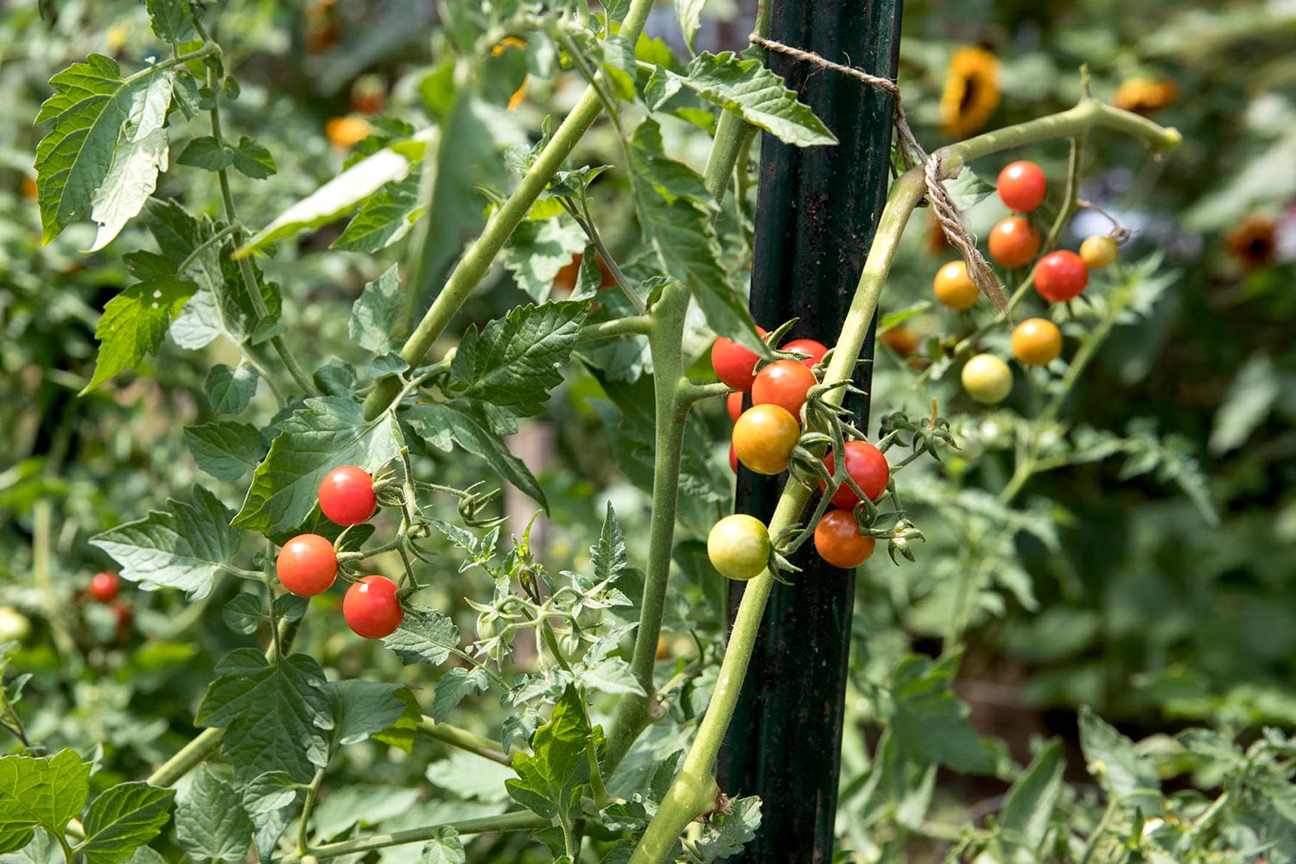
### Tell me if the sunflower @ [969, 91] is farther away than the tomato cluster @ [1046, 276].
Yep.

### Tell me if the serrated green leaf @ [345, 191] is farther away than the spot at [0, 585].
Nope.

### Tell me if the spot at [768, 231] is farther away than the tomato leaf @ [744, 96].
Yep.

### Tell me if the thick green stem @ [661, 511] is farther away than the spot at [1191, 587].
Nope.

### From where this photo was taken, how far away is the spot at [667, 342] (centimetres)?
62.1

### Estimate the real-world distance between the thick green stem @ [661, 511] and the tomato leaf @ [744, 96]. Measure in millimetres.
151

